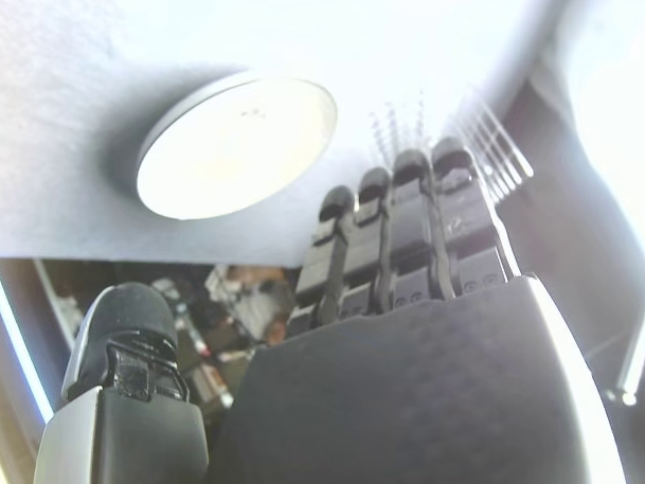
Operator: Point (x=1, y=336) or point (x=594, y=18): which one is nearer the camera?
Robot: point (x=594, y=18)
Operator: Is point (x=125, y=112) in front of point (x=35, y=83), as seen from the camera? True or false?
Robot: false
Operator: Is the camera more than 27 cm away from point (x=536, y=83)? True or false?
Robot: true
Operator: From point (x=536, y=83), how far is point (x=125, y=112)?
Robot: 62.1 cm
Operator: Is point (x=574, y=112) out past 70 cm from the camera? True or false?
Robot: false
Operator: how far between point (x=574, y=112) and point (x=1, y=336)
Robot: 93.3 cm
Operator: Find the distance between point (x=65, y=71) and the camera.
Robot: 20.5 cm
